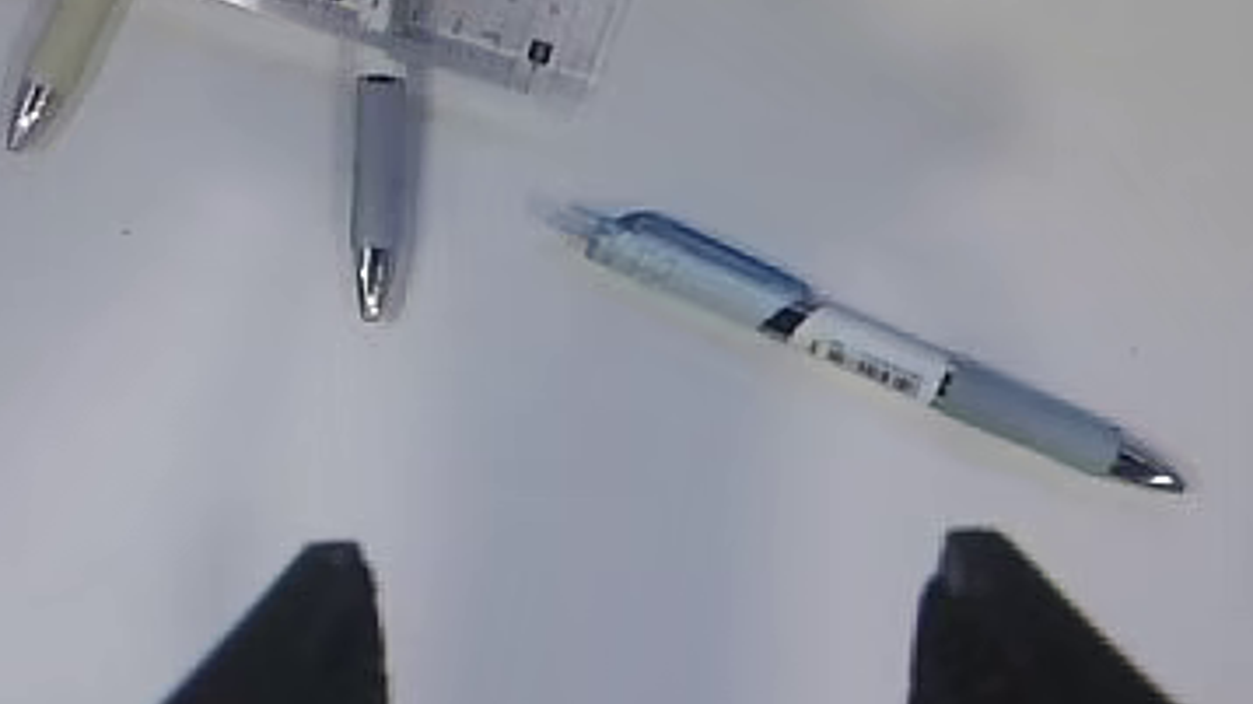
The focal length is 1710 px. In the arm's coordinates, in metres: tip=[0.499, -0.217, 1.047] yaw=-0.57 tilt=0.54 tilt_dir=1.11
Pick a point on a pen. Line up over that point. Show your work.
Pen: at (649, 246)
Going straight down, the gripper lands at: (691, 463)
Offset right in the picture ≈ -0.009 m
Offset up in the picture ≈ 0.048 m
Picture right, in the arm's axes = (cos(yaw), sin(yaw)) = (cos(-0.57), sin(-0.57)) = (0.842, -0.540)
Picture up, in the arm's axes = (-sin(yaw), cos(yaw)) = (0.540, 0.842)
Move = offset right * picture right + offset up * picture up = -0.009 * (0.842, -0.540) + 0.048 * (0.540, 0.842) = (0.018, 0.045) m
Target = tip + move = (0.499, -0.217) + (0.018, 0.045) = (0.517, -0.172) m
Distance to move = sqrt(0.018^2 + 0.045^2) = 0.048 m
Lined up before moving (within 0.02 m)? 0.048 >= 0.02, so no
